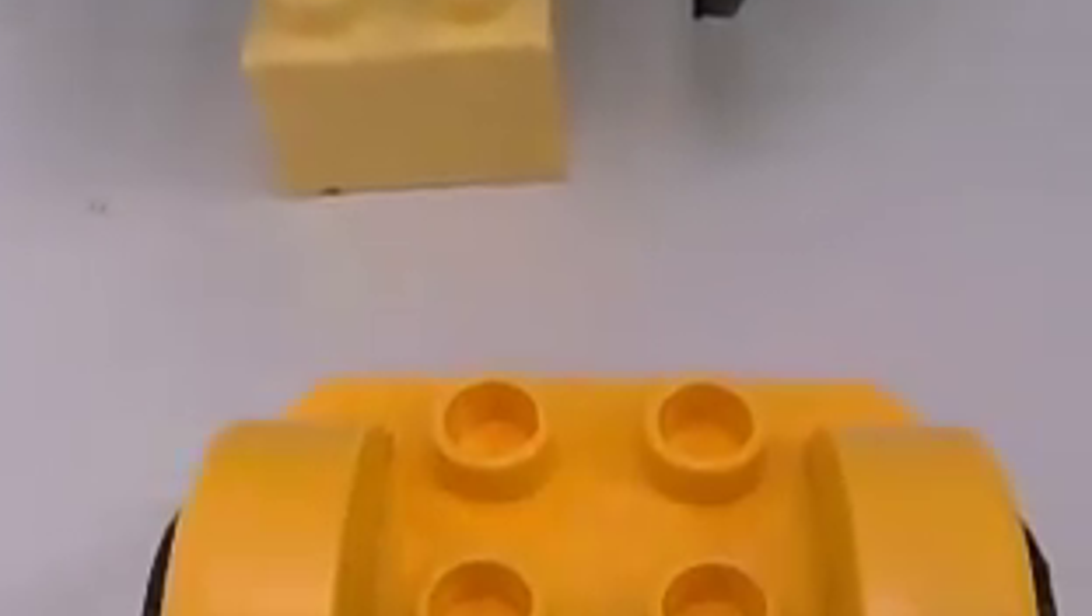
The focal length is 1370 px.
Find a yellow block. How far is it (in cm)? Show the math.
Location: (404, 71)
Endpoints: (251, 27), (552, 10)
Size in the image = √((552 − 251)² + (27 − 10)²) = 301 px
Real size ≈ 3.2 cm
Distance from the camera = focal length × real size ÷ size in the image = 1370 × 3.2 ÷ 301 = 14.6 cm
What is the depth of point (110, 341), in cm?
14.8
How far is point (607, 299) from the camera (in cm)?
14.5
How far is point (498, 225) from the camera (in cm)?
15.3
